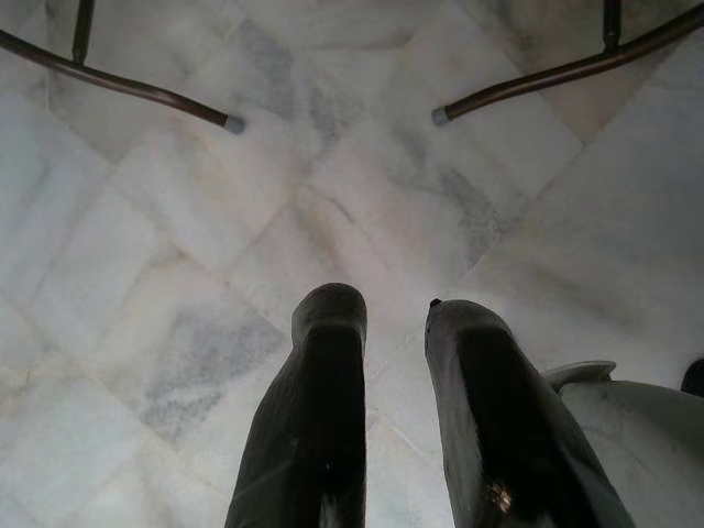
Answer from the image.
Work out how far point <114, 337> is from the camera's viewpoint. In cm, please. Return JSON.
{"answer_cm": 72.2}
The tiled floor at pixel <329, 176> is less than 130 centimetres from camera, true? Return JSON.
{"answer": true}
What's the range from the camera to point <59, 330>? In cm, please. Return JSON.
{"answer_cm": 73.9}
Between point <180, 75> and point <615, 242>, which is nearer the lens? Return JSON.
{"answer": "point <615, 242>"}
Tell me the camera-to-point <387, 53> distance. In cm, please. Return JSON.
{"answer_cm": 70.0}
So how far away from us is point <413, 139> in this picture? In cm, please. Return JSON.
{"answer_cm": 68.2}
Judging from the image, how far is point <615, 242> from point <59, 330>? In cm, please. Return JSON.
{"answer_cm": 87.1}
